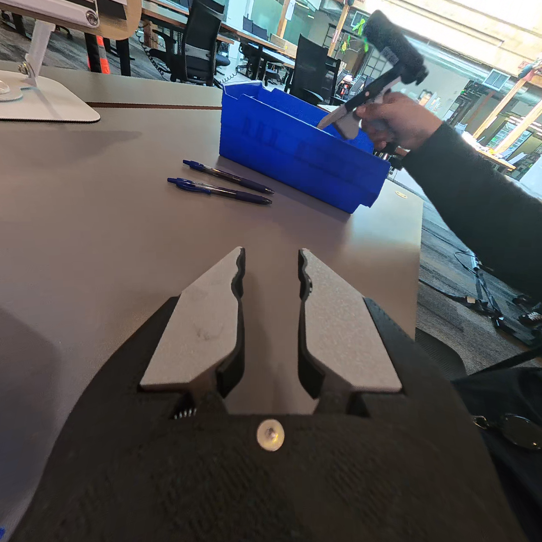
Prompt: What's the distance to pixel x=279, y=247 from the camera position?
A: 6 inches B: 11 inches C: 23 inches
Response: B

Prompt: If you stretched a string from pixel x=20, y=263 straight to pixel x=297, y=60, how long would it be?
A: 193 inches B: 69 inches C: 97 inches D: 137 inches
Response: C

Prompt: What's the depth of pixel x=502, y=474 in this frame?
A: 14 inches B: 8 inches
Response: B

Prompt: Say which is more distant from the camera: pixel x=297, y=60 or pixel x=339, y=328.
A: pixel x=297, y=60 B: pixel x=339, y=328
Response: A

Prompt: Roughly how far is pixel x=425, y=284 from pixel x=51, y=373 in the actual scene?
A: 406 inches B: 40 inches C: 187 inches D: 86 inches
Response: D

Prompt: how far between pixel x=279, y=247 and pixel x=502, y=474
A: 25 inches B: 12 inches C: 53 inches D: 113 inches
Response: B

